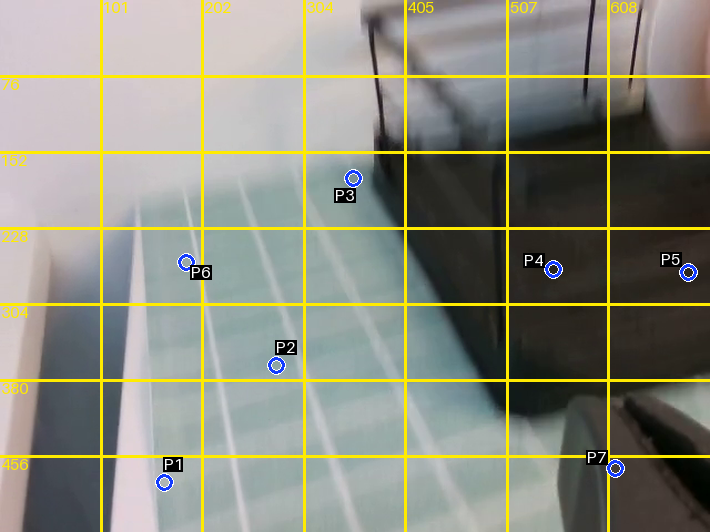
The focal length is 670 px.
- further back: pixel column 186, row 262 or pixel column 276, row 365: pixel column 186, row 262
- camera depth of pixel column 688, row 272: 15.4 inches
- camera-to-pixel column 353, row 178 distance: 23.7 inches
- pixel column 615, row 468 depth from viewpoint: 3.4 inches
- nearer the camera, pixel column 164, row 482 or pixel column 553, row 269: pixel column 164, row 482
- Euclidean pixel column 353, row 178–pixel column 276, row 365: 9.8 inches
